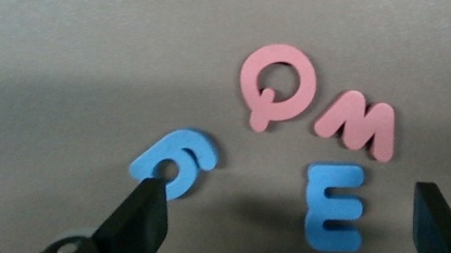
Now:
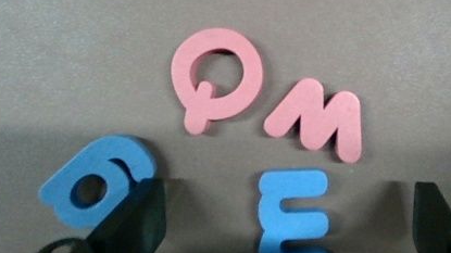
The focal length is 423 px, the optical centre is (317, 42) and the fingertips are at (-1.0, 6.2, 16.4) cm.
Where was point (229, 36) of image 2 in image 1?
[289, 51]
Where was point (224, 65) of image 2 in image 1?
[284, 74]
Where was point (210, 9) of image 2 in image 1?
[273, 25]
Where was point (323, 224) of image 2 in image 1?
[358, 209]
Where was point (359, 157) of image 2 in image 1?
[390, 158]
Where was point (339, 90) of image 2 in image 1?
[377, 101]
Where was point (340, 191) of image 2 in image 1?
[374, 183]
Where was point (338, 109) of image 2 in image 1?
[376, 117]
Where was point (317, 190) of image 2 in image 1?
[355, 182]
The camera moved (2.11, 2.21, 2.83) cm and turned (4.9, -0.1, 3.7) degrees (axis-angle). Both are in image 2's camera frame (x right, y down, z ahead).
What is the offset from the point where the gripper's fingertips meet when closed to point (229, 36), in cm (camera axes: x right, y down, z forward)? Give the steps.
Same point in image 1: (289, 51)
Lens distortion: small
Without the rotation = (289, 51) rotated by (-4.9, 0.1, -3.7) degrees = (291, 89)
Parallax in x = 291 - 229 = 62 px
Pixels from centre = 291 - 317 = -26 px
Depth = (focal length · move right - pixels from centre · move ahead) / parallax = (423 · 2.11 - (-26) · 2.83) / 62 = (892.53 - (-73.58)) / 62 = 966.11 / 62 = 15.6 cm
Right of the camera = (x - centre x) · depth / focal length = (229 - 317) · 15.6 / 423 = -3.2 cm
Down from the camera = (y - centre y) · depth / focal length = (36 - 42) · 15.6 / 423 = -0.2 cm
From the fingertips = (right, down, depth) - fingertips = (-3.2, -0.2, 15.6) - (-1.0, 6.2, 16.4) = (-2.2, -6.4, -0.8) cm
If I closed now, would that point be between the fingertips? no
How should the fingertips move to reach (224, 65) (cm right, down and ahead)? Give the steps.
Same point in image 1: (284, 74)
Lens distortion: small
Without the rotation = (284, 74) rotated by (-4.9, 0.1, -3.7) degrees = (288, 113)
Parallax in x = 288 - 224 = 64 px
Pixels from centre = 288 - 317 = -29 px
Depth = (focal length · move right - pixels from centre · move ahead) / parallax = (423 · 2.11 - (-29) · 2.83) / 64 = (892.53 - (-82.07)) / 64 = 974.6 / 64 = 15.2 cm
Right of the camera = (x - centre x) · depth / focal length = (224 - 317) · 15.2 / 423 = -3.3 cm
Down from the camera = (y - centre y) · depth / focal length = (65 - 42) · 15.2 / 423 = 0.8 cm
From the fingertips = (right, down, depth) - fingertips = (-3.3, 0.8, 15.2) - (-1.0, 6.2, 16.4) = (-2.3, -5.4, -1.2) cm
If I closed now, would that point be between the fingertips? no
